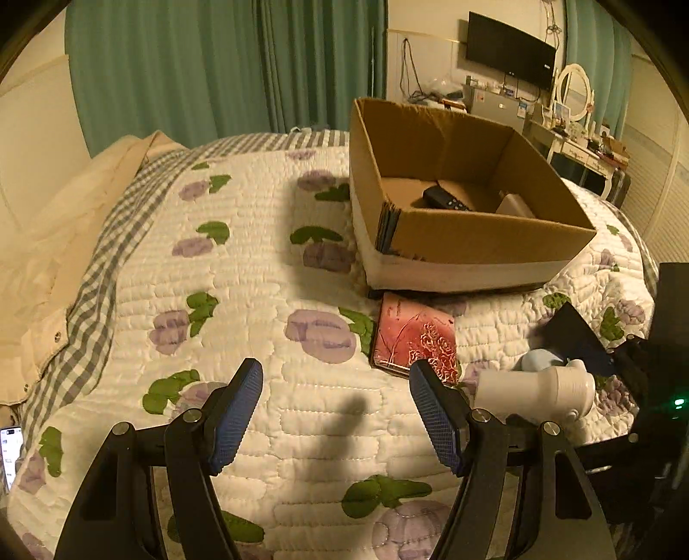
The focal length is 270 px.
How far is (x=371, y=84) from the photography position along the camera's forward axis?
1517 mm

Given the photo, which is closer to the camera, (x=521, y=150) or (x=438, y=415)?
(x=438, y=415)

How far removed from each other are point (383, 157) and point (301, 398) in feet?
0.917

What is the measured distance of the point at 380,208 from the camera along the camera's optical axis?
0.464 ft

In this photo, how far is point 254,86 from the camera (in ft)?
4.632

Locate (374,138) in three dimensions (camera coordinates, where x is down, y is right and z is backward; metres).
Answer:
(-0.178, 0.046, -0.263)

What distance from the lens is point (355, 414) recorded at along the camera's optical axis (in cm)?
14.3

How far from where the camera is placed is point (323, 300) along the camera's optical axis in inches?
7.91

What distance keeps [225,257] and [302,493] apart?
0.204 metres

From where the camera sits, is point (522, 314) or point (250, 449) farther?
point (522, 314)

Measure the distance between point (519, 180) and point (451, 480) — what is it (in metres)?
0.330

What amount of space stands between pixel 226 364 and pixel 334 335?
2.87 inches

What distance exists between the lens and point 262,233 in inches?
10.26

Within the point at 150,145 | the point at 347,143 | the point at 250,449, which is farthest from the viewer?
the point at 150,145

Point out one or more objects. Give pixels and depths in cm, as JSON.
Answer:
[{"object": "red patterned flat case", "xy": [414, 340], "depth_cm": 18.2}, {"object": "white block", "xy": [515, 206], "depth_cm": 23.7}, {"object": "black remote", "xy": [446, 199], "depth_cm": 26.8}, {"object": "quilt", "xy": [259, 276], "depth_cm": 21.1}, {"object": "cardboard box", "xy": [470, 241], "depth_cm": 15.3}]

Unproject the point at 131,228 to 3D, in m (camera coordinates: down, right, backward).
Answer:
(-0.083, -0.255, -0.254)

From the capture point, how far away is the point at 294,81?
5.015 ft

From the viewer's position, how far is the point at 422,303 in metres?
0.219
